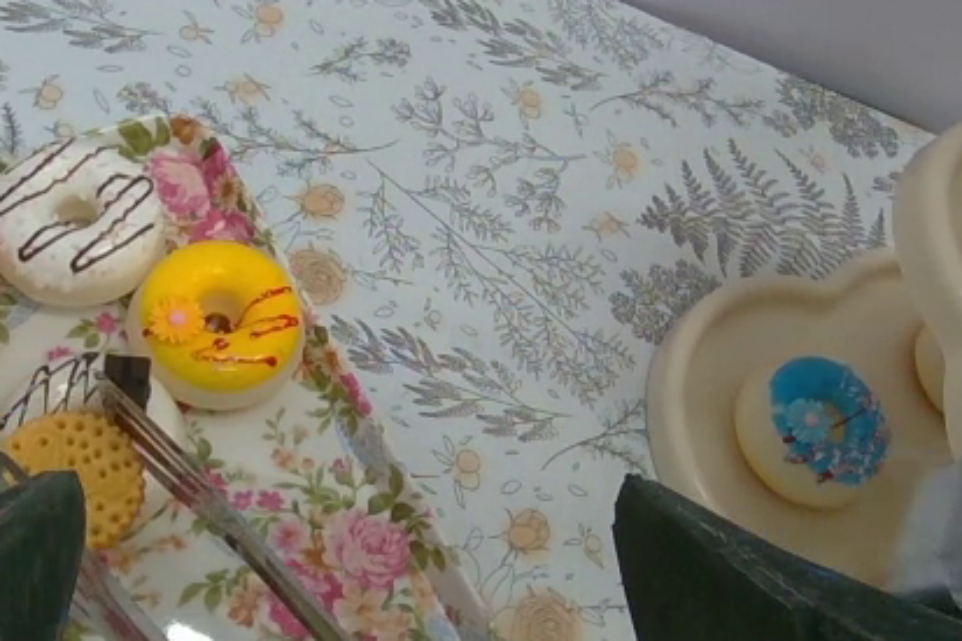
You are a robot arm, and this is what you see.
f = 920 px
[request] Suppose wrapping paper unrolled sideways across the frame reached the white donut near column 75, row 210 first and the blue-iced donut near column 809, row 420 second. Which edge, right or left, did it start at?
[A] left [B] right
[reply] A
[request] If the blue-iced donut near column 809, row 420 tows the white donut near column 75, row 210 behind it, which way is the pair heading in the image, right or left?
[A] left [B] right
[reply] B
